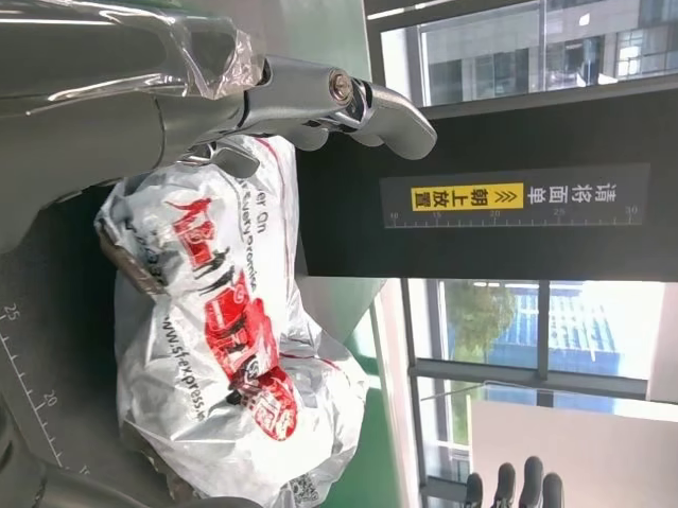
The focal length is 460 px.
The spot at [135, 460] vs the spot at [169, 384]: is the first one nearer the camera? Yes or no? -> no
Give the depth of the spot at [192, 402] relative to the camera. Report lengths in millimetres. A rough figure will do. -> That's 238mm.
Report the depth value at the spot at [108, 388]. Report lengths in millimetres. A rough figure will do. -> The spot at [108, 388] sits about 265mm away.
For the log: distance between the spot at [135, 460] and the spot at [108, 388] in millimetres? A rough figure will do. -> ~58mm
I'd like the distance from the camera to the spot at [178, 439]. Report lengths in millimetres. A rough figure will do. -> Its depth is about 235mm.
